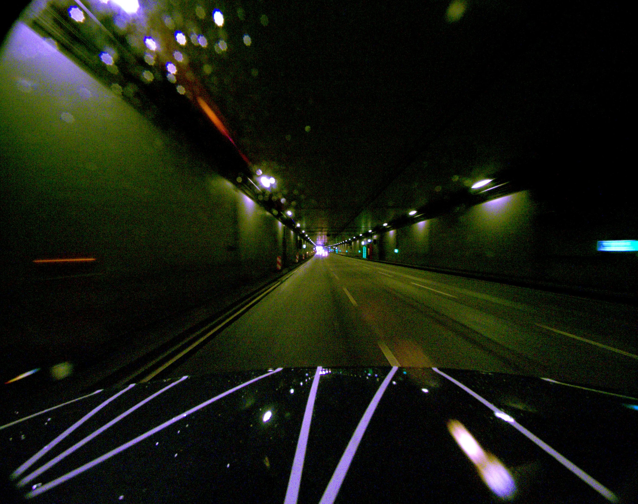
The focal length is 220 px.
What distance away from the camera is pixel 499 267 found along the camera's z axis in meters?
11.2

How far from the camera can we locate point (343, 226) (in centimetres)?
2829

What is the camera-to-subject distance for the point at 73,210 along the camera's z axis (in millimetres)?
3201

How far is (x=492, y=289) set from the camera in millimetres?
9838

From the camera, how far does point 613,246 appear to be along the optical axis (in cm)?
686

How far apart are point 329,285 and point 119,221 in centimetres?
877

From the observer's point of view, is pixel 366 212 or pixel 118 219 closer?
pixel 118 219

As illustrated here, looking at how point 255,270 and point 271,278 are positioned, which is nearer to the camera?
point 255,270

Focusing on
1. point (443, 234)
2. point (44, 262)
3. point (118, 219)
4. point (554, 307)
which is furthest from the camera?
point (443, 234)

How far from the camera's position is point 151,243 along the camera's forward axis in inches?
184

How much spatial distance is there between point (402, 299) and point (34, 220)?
8.52 meters

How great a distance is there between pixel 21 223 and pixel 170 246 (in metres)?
2.61

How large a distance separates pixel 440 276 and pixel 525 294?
21.2 ft

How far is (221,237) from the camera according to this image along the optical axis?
7.96 metres

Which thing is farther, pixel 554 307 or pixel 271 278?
pixel 271 278

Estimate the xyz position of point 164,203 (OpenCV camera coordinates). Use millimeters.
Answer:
(-3511, -1154, 5046)

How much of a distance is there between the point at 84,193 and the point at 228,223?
515cm

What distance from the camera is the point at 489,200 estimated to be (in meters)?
11.7

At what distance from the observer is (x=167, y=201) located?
203 inches

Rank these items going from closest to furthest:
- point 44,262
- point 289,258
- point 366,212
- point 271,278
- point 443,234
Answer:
point 44,262, point 271,278, point 443,234, point 366,212, point 289,258

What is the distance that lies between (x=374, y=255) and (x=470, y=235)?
79.3 ft

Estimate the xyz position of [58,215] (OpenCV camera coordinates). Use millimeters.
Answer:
(-3521, -519, 3014)

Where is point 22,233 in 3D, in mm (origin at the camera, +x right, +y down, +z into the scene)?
(-3539, -249, 2659)
